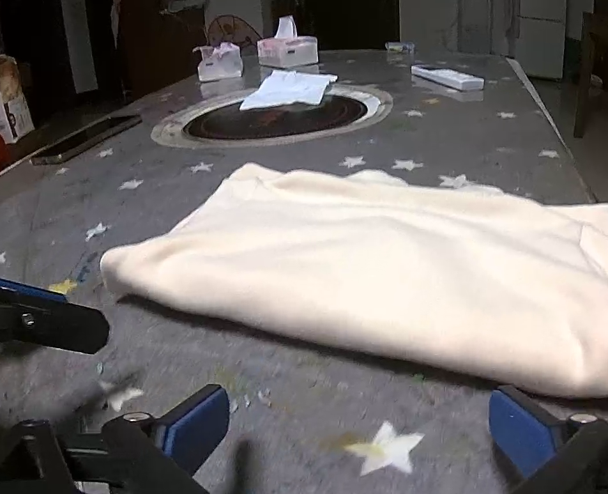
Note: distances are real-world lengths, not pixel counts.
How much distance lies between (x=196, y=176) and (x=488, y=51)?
461.6 cm

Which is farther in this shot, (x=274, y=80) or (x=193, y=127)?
(x=274, y=80)

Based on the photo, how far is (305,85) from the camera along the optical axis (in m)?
0.695

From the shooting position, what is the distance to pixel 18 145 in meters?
2.021

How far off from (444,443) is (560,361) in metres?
0.054

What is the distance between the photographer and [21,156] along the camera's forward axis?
2003 mm

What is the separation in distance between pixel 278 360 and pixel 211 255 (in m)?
0.067

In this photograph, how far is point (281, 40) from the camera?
897 millimetres

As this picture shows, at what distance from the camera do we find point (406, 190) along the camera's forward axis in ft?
0.957

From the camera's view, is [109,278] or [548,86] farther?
[548,86]

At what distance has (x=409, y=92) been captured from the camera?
638 mm

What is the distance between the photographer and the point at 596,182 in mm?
1921

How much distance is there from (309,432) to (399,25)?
4969mm

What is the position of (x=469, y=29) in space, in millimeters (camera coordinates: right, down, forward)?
(1586, -2212, 4189)

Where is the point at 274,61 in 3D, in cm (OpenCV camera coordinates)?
(-6.5, -37.7, 91.6)

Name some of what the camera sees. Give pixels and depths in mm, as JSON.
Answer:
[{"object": "round hotplate inset", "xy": [272, 123], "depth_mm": 570}, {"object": "remote", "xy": [444, 76], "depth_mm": 675}, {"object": "white cloth", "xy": [291, 87], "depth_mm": 693}, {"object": "phone", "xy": [83, 140], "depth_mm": 576}]

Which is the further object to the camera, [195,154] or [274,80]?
[274,80]

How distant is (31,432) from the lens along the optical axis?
79 millimetres
